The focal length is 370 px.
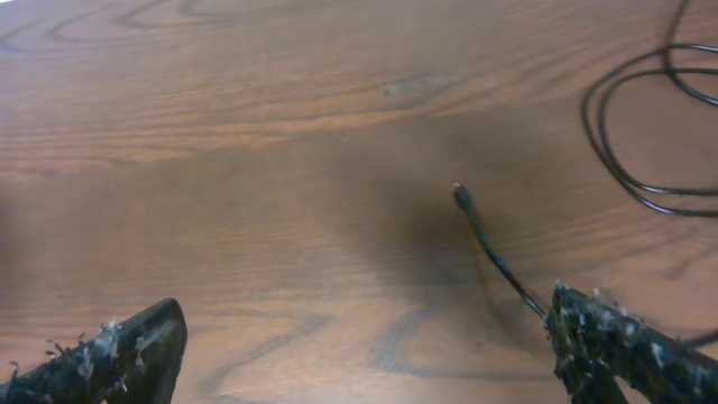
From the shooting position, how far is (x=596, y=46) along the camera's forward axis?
1.209 ft

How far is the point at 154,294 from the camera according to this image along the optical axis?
12.69 inches

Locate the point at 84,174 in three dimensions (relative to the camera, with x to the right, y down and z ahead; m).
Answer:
(-0.295, -0.028, 0.393)

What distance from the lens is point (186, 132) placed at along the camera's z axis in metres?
0.40

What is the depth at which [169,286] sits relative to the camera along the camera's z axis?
1.061ft

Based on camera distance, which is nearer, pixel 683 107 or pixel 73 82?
pixel 683 107

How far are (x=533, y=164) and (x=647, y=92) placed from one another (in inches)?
5.31

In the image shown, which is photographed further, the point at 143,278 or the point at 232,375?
the point at 143,278

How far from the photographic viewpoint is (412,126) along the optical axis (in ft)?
1.17

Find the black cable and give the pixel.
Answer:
(500, 260)

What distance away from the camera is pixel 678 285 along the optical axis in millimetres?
265

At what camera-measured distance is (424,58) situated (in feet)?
1.29

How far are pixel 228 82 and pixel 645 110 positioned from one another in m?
0.43

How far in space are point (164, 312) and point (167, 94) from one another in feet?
1.35

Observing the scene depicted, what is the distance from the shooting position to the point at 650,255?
27.7 cm

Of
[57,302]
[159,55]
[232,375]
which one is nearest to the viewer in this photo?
[232,375]

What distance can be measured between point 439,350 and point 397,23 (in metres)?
0.35

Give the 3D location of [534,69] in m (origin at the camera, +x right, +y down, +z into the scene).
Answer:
(0.181, -0.133, 0.367)
